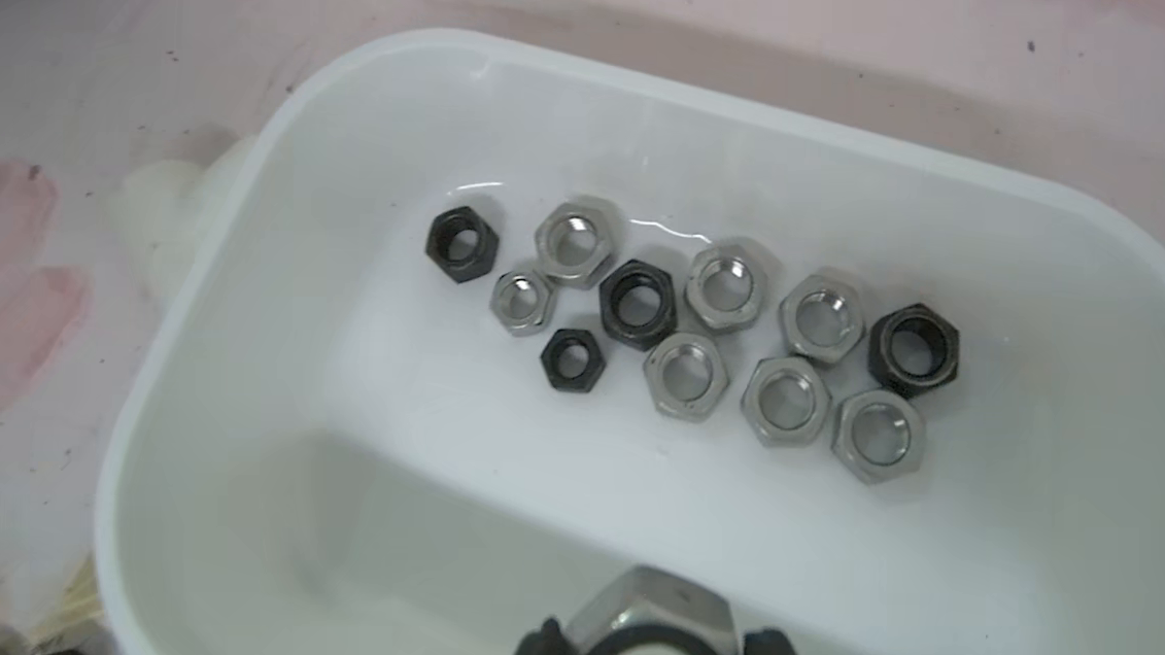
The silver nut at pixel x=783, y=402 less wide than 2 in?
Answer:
yes
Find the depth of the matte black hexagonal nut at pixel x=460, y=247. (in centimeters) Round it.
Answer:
24 cm
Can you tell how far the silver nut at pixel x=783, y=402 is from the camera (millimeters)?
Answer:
213 mm
